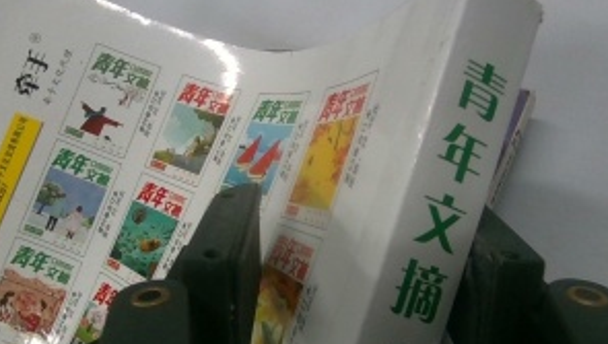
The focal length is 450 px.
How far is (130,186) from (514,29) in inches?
5.13

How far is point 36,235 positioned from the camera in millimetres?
155

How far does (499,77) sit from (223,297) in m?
0.057

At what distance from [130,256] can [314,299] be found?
91 mm

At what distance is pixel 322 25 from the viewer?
7.53 inches

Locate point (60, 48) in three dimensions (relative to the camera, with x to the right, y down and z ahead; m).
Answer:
(-0.087, -0.044, 0.161)

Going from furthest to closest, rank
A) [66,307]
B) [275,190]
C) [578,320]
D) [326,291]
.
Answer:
[66,307] → [275,190] → [326,291] → [578,320]

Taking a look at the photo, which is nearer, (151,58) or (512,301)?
(512,301)

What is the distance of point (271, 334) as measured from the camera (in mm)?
93

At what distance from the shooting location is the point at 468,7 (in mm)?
72

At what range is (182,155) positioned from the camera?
0.521 ft

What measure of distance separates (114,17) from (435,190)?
140mm

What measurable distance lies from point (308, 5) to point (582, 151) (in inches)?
5.02

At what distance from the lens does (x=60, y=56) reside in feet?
0.528

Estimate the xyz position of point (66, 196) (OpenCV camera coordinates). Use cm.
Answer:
(-8.4, 0.9, 15.7)

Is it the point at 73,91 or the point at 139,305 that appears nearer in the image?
the point at 139,305

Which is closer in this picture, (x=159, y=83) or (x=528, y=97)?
(x=528, y=97)

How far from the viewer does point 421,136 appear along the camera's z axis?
0.071 metres

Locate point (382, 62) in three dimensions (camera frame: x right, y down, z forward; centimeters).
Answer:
(1.5, -2.1, 8.8)

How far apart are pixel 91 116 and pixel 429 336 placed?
5.44 inches

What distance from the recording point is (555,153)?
126 millimetres

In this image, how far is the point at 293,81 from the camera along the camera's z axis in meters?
0.132

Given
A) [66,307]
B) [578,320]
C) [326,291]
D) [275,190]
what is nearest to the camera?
[578,320]
